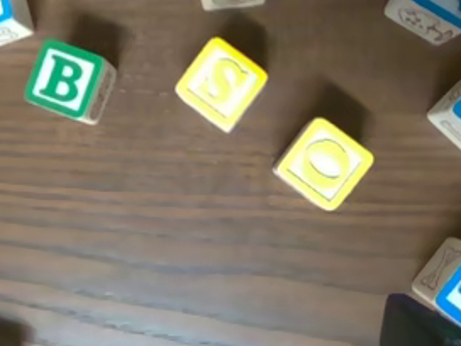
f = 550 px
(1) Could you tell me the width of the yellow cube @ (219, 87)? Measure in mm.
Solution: roughly 31 mm
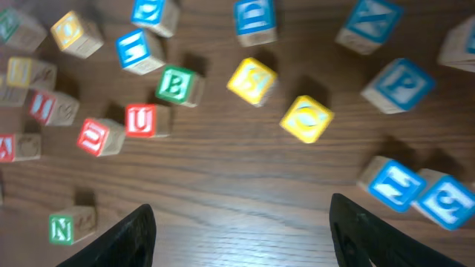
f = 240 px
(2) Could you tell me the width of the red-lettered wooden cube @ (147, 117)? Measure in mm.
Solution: roughly 42 mm
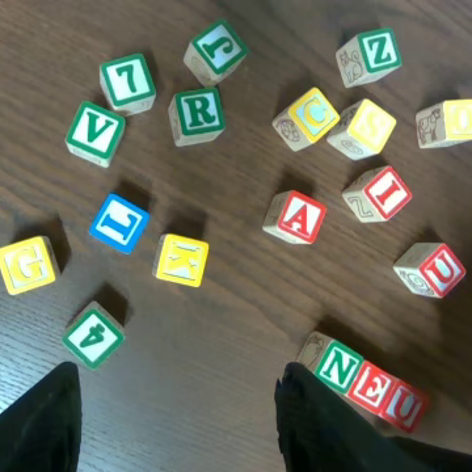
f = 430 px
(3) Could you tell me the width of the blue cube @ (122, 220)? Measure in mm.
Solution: roughly 30 mm
